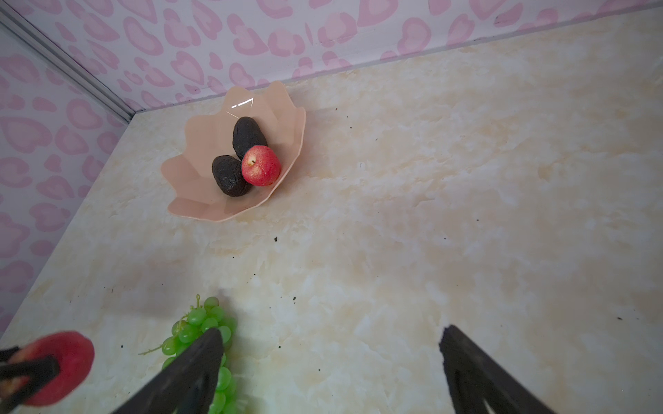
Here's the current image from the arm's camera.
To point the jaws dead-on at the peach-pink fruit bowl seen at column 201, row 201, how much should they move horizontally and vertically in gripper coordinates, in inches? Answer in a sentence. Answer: In the gripper's frame, pointing the fingers straight at the peach-pink fruit bowl seen at column 201, row 201 calls for a shift of 7.8 in to the left and 2.9 in down.
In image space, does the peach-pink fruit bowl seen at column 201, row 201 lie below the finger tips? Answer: No.
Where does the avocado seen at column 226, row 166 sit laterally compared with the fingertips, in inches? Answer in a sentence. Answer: The lateral shift required before the jaws line up with the avocado seen at column 226, row 166 is 6.0 in to the left.
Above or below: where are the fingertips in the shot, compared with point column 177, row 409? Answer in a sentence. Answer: In the shot, the fingertips are above point column 177, row 409.
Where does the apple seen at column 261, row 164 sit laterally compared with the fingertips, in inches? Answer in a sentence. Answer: The lateral shift required before the jaws line up with the apple seen at column 261, row 164 is 3.6 in to the left.
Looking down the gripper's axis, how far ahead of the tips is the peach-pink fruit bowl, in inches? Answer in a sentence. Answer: In the gripper's forward direction, the gap from the tips to the peach-pink fruit bowl measures 10.8 in.
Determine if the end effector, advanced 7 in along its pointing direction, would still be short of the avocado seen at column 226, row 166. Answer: Yes.
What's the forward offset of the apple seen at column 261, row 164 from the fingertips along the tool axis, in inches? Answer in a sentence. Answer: The remaining forward travel before the fingers are even with the apple seen at column 261, row 164 is 10.2 in.
